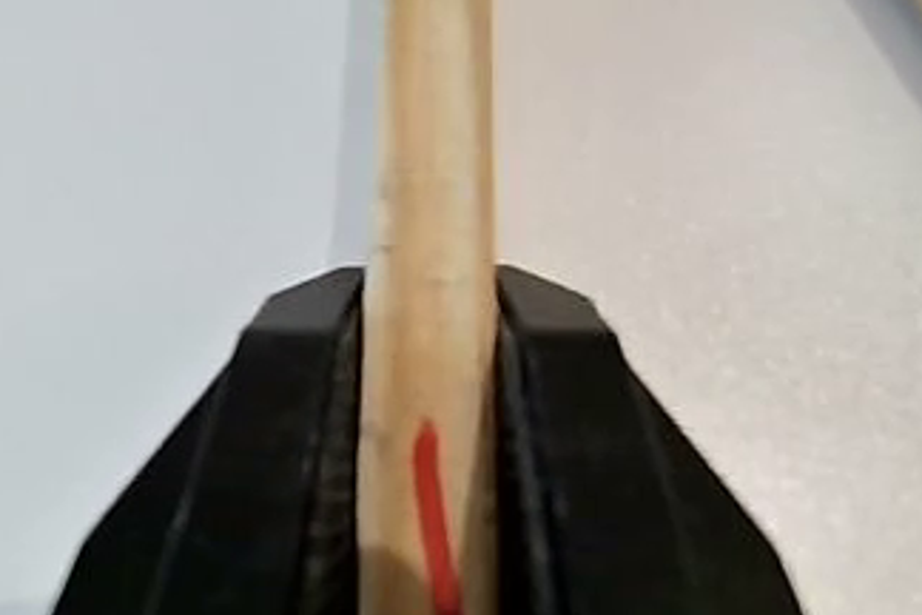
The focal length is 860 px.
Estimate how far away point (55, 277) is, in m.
0.13
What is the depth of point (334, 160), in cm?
13.0
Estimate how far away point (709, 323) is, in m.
0.12
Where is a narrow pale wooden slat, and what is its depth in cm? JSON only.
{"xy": [431, 303], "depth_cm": 8.0}
